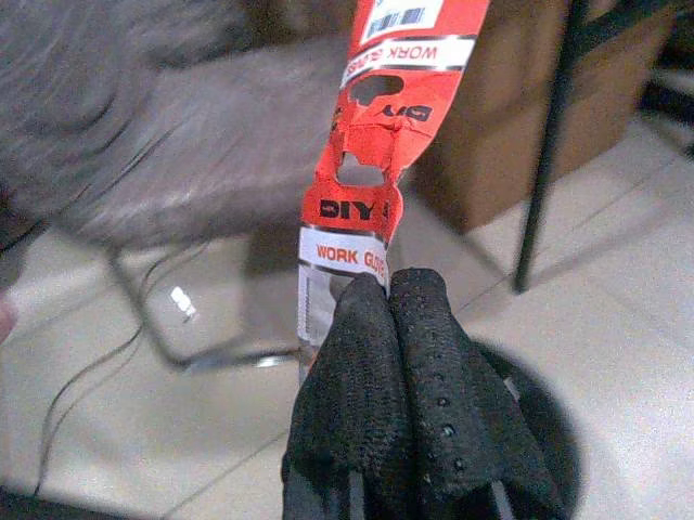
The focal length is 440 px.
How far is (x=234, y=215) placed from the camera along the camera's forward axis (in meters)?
0.492

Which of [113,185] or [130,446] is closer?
[113,185]

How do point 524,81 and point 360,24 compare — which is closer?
point 360,24

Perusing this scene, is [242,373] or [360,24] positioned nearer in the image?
[360,24]

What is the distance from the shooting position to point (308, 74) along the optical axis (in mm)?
605

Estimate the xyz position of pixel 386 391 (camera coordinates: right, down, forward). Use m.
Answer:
(0.005, 0.018, 0.062)

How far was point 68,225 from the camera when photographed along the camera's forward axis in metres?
0.494

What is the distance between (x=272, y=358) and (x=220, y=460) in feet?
0.606

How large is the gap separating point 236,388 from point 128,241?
0.367 meters

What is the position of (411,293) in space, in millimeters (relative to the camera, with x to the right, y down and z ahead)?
(12, 7, 91)

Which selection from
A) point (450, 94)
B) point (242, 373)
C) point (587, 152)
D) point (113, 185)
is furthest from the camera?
point (587, 152)

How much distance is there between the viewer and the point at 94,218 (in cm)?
49.5

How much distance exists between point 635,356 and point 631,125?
583 mm

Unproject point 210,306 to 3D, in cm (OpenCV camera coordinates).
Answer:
(-28.5, 9.1, 88.1)

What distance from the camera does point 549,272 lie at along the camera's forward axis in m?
0.823

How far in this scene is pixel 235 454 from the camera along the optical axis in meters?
0.706

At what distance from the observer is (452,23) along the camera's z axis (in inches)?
4.17

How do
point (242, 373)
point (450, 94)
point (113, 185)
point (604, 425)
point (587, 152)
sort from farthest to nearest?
point (587, 152) > point (242, 373) > point (604, 425) > point (113, 185) > point (450, 94)

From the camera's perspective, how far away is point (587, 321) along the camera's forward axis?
75.9 centimetres

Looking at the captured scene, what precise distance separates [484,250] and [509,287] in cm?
9.4

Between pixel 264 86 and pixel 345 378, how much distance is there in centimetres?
61.2

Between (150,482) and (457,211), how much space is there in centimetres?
72.3

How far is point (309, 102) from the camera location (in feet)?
1.842
